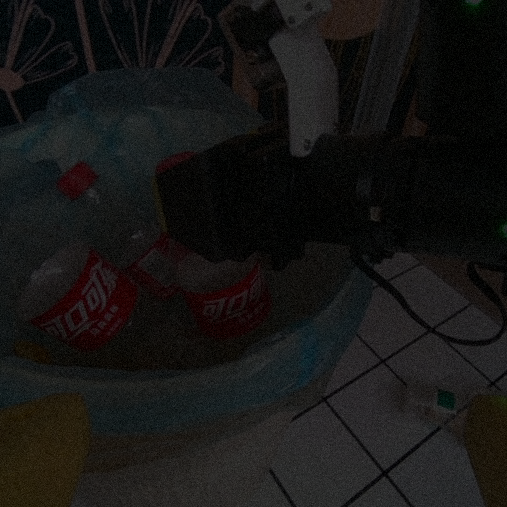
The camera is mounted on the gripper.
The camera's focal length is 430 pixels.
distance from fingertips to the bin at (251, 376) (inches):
4
